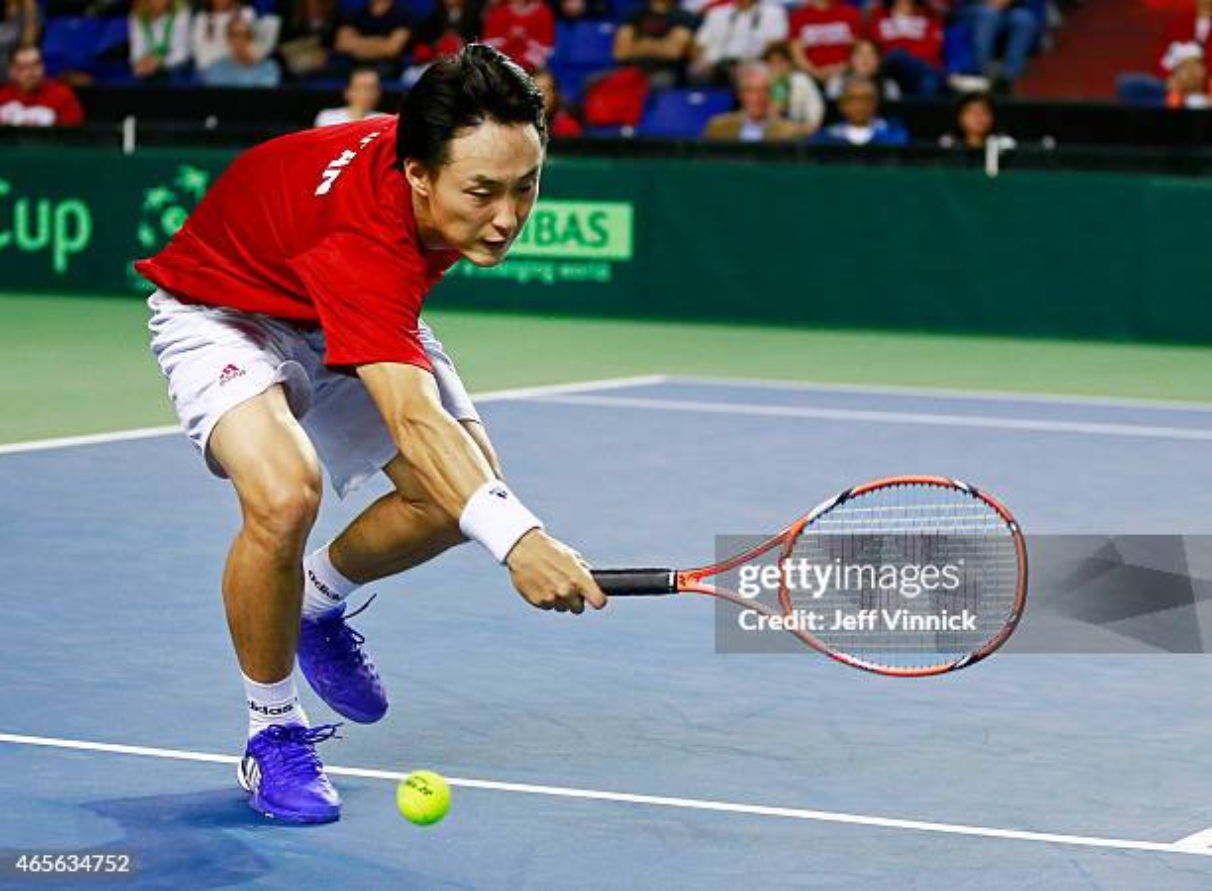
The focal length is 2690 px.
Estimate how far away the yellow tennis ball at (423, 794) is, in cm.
551.6
